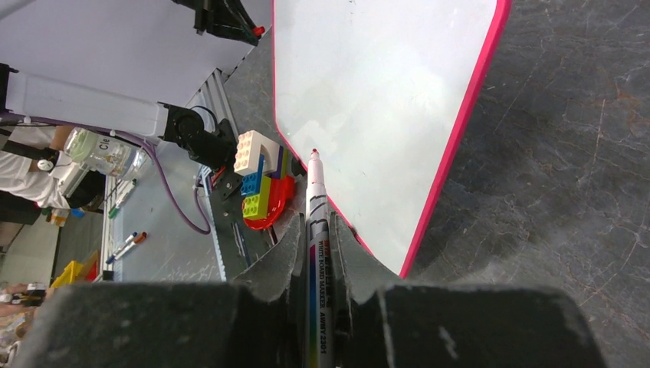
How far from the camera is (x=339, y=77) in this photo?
0.31 m

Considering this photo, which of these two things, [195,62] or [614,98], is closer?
[614,98]

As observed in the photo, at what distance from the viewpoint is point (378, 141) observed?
0.942ft

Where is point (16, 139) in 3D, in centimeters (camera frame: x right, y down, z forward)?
(-109.1, -16.3, 116.9)

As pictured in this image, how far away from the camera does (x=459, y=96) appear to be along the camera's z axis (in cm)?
20.9

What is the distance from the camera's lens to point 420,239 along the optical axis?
0.28 m

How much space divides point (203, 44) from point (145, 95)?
20.0 cm

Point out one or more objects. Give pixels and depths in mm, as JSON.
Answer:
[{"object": "uncapped whiteboard marker", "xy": [316, 222], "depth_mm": 143}]

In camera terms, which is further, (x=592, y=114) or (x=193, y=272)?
(x=193, y=272)

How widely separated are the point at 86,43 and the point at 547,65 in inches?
33.50

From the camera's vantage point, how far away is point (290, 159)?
544 mm

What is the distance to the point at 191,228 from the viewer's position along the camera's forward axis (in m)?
0.67

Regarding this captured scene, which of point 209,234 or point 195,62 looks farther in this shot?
point 195,62

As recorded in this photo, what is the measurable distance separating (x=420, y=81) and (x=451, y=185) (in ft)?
0.55

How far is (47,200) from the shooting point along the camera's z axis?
1613 millimetres

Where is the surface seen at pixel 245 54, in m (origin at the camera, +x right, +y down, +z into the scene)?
(-0.191, -0.323, 0.814)

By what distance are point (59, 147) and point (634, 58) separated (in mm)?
1601

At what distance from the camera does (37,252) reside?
4.16 meters
